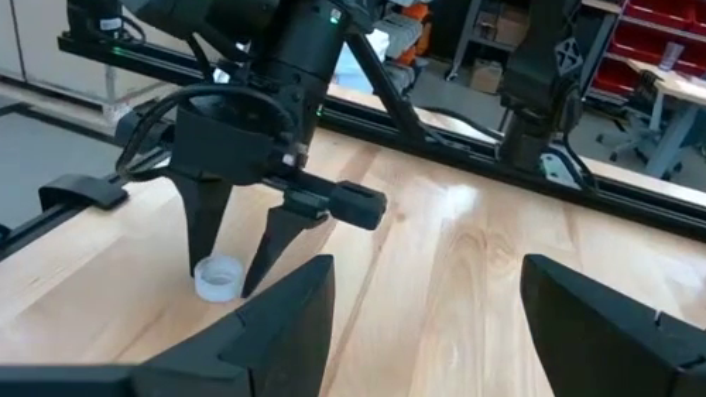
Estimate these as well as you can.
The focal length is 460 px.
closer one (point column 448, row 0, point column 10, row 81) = point column 10, row 81
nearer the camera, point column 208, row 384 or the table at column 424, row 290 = point column 208, row 384
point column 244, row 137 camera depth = 0.241m
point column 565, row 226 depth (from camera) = 0.501m
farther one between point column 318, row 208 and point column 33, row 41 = point column 33, row 41
